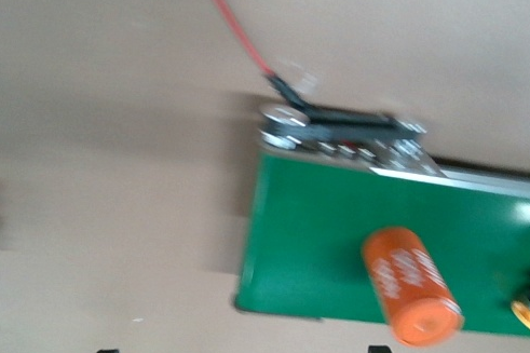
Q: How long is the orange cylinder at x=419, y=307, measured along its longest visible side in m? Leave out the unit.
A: 0.087
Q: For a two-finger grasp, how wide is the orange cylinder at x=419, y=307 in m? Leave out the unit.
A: 0.045
